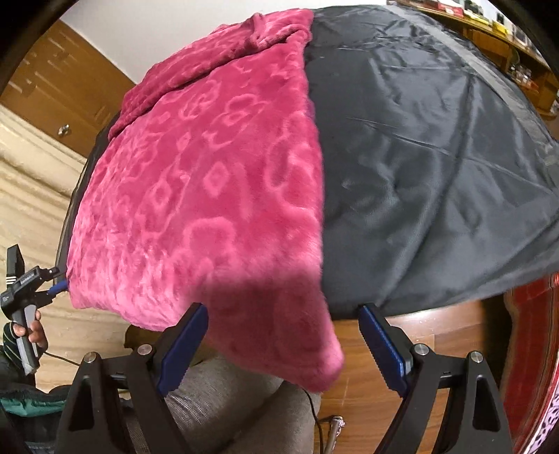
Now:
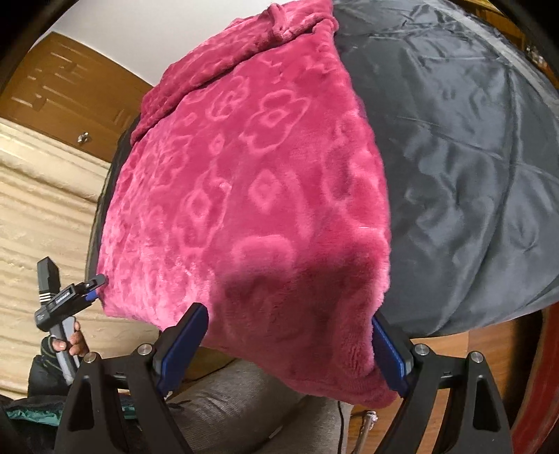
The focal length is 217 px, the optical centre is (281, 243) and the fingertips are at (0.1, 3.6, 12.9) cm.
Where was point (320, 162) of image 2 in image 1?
[265, 155]
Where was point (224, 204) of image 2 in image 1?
[182, 192]
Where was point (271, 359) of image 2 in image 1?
[214, 334]
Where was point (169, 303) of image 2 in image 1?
[128, 287]
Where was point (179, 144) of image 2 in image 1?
[151, 140]
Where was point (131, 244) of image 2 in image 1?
[98, 233]
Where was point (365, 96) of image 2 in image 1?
[318, 99]
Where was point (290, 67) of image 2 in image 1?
[257, 74]
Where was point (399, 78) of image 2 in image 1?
[355, 84]
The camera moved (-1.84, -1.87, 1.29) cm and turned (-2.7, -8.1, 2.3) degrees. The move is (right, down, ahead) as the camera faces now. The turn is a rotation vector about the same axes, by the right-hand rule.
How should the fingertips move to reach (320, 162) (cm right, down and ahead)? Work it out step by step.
Same point in image 1: (265, 155)
Lens distortion: too large to triangulate
Depth by eye ≈ 13.2 cm
Right of the camera ≈ 2.5 cm
Down from the camera ≈ -5.2 cm
Offset = (right, down, depth) - fingertips = (2.5, -5.2, 13.2) - (0.1, 3.6, 12.9) = (2.4, -8.8, 0.3) cm
If I closed now, would that point be between the fingertips? no
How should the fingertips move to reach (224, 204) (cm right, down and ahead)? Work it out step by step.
Same point in image 1: (182, 192)
Lens distortion: too large to triangulate
Depth by eye ≈ 17.4 cm
Right of the camera ≈ -4.8 cm
Down from the camera ≈ -3.3 cm
Offset = (right, down, depth) - fingertips = (-4.8, -3.3, 17.4) - (0.1, 3.6, 12.9) = (-4.9, -6.9, 4.5) cm
If I closed now, would that point be between the fingertips? no
